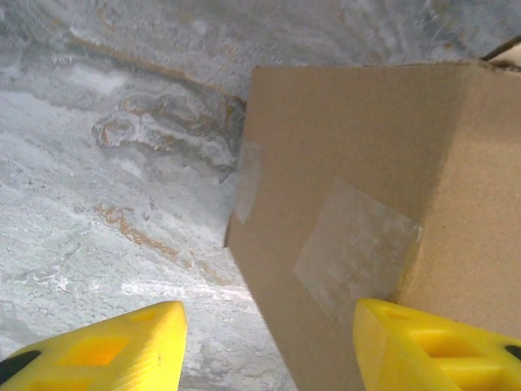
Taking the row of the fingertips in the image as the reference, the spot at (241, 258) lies above it.
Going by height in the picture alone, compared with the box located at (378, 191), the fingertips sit lower.
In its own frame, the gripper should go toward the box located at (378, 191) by 3.3 centimeters right and 3.2 centimeters up.
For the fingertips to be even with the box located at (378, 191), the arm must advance 1.8 centimeters.
